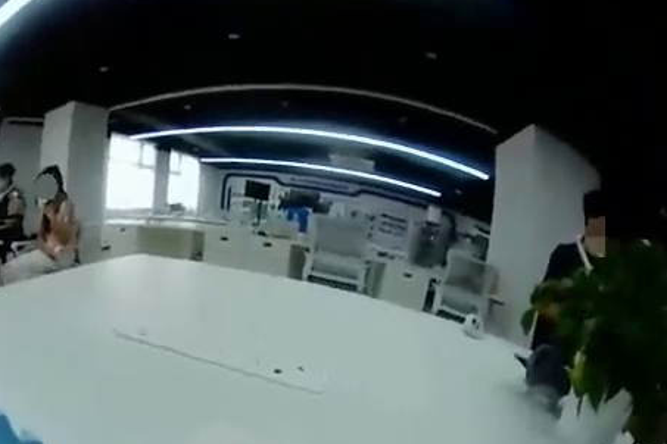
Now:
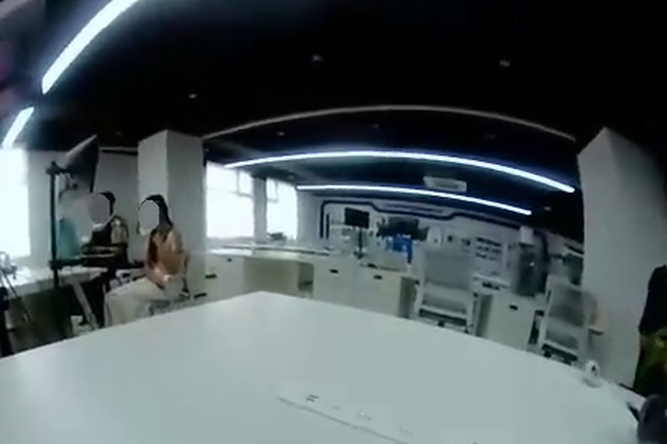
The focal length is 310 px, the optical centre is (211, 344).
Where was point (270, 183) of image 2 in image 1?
[174, 155]
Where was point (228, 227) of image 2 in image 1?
[129, 198]
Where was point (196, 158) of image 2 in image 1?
[101, 129]
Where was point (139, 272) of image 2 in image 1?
[32, 244]
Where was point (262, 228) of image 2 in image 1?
[162, 199]
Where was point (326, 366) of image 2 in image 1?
[170, 310]
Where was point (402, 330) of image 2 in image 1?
[264, 283]
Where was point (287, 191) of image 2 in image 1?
[191, 164]
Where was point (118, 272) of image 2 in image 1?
[13, 245]
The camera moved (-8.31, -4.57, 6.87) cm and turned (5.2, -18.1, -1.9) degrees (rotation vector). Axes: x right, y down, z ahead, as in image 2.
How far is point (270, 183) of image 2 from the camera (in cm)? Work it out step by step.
In image 1: (174, 155)
Lens distortion: too large to triangulate
Depth ≈ 564.2 cm
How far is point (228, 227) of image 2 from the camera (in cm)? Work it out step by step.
In image 1: (129, 198)
Lens distortion: too large to triangulate
Depth ≈ 557.4 cm
